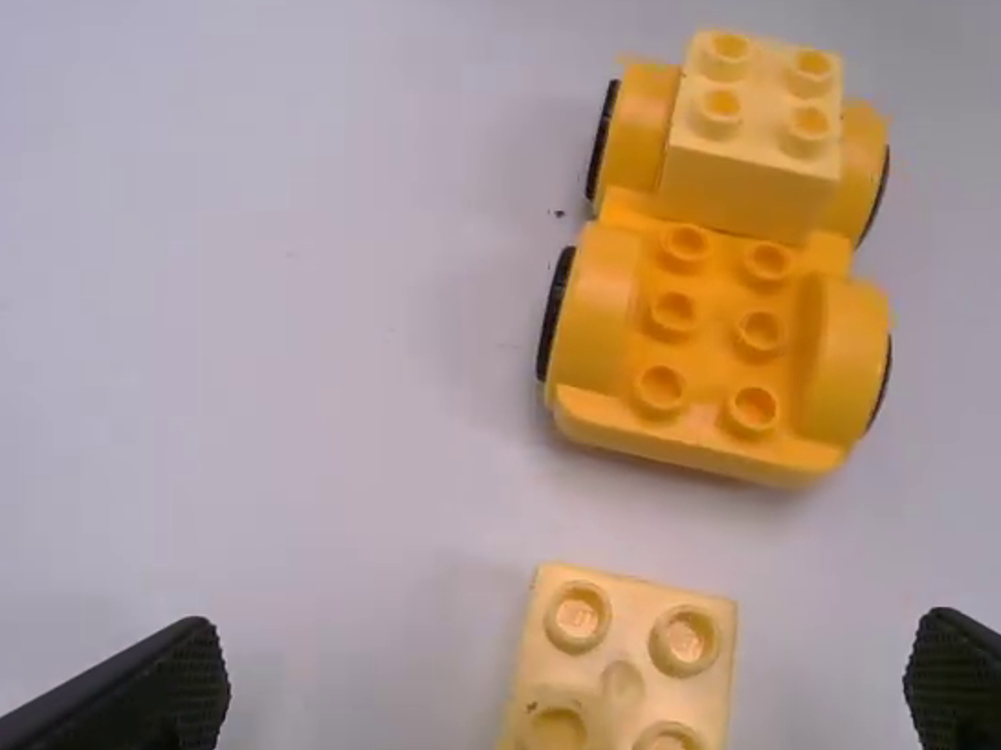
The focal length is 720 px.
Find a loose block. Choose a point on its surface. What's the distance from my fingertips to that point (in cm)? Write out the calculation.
Where the fingertips would meet: at (569, 653), depth ~ 9.5 cm
Loose block: at (620, 683), depth ~ 10.4 cm
Ahead = object depth - fingertip depth = 10.4 - 9.5 = 0.9 cm
Right of the fingertips ~ 0.7 cm
Down from the fingertips ~ 0.8 cm
Total distance = sqrt(ahead**2 + right**2 + down**2) = sqrt(0.9**2 + 0.7**2 + 0.8**2) = 1.4 cm
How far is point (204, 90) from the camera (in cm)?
17.8
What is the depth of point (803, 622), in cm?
13.0
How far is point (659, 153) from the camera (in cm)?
14.0
